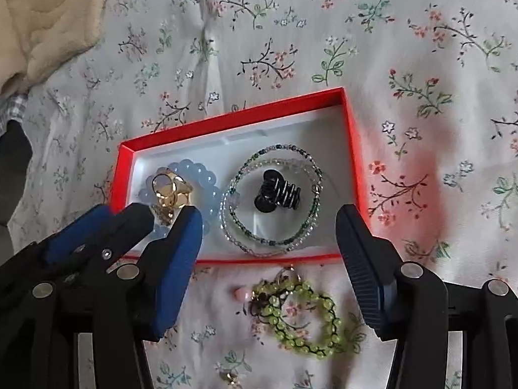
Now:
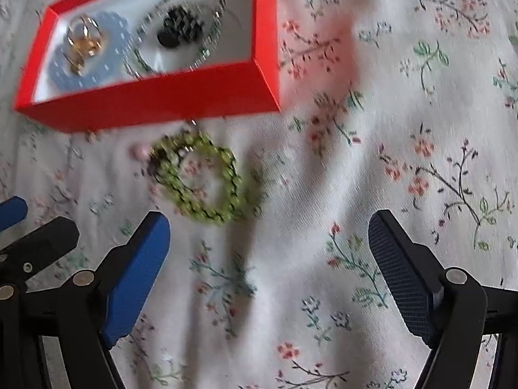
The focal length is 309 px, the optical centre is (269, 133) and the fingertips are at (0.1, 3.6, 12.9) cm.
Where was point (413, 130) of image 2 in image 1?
[491, 268]
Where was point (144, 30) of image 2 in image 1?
[236, 188]
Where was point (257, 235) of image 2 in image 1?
[356, 366]
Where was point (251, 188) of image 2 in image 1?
[350, 328]
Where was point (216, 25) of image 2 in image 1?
[316, 201]
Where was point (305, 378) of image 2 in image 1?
out of view
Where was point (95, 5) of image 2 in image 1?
[174, 149]
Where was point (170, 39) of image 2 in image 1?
[268, 206]
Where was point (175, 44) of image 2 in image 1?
[272, 209]
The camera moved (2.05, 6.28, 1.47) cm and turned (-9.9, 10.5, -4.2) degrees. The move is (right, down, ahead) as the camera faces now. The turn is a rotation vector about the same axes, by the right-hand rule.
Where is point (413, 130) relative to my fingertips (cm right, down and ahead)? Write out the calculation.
Same point in image 1: (491, 268)
Lens distortion: too large to triangulate
Depth ≈ 15.2 cm
Right of the camera ≈ 7.7 cm
Down from the camera ≈ -0.2 cm
Offset = (right, down, depth) − fingertips = (7.7, -0.2, 15.2) − (0.1, 3.6, 12.9) = (7.6, -3.8, 2.3) cm
Between the fingers? no
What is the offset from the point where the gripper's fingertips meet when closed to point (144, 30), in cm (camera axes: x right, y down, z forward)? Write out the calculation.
Same point in image 1: (236, 188)
Lens distortion: too large to triangulate
Depth ≈ 17.4 cm
Right of the camera ≈ -7.8 cm
Down from the camera ≈ -6.5 cm
Offset = (right, down, depth) − fingertips = (-7.8, -6.5, 17.4) − (0.1, 3.6, 12.9) = (-7.9, -10.1, 4.5) cm
Between the fingers? no
